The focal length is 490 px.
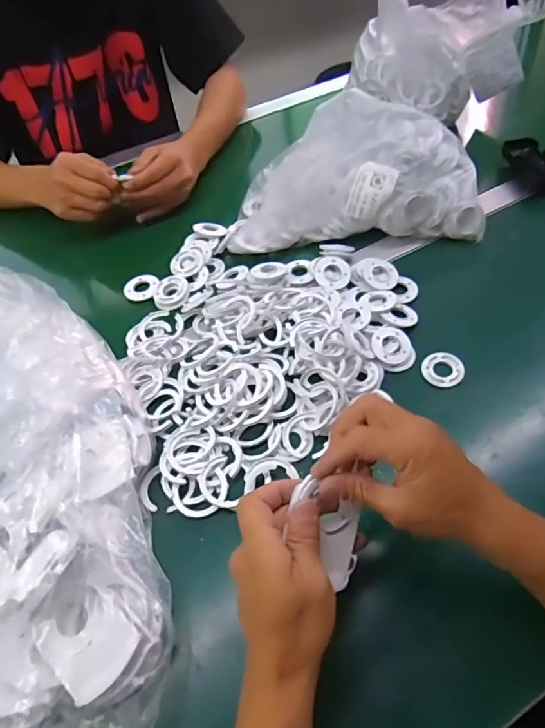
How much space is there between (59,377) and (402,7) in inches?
23.53

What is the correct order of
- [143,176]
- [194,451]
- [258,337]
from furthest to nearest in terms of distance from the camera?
1. [143,176]
2. [258,337]
3. [194,451]

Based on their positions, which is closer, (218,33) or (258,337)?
(258,337)

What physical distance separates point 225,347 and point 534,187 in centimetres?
50.3

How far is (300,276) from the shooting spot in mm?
626

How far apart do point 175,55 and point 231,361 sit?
61.7 cm

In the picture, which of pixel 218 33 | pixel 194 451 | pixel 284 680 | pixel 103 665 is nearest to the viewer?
pixel 284 680

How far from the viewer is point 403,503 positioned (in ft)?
1.013

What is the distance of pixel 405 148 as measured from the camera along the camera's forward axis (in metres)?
0.607

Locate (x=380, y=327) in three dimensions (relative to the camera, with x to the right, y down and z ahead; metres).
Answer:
(0.122, -0.040, 0.533)

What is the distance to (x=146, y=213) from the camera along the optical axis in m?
0.725

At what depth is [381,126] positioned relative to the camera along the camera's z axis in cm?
62.5

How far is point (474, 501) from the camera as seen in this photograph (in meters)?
0.302

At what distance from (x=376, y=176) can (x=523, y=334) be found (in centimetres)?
26.3

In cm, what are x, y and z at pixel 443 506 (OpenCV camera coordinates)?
(11.1, 9.2, 29.8)

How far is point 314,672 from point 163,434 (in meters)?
0.278

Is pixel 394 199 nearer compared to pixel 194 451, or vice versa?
pixel 194 451

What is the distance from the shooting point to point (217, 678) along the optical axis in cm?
37.7

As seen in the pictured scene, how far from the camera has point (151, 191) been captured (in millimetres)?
700

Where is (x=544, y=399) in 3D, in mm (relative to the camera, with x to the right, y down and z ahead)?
(284, 38, 476)

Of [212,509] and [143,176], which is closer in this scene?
[212,509]

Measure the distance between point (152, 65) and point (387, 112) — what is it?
1.490 feet

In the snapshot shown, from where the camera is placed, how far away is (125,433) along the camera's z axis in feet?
1.544
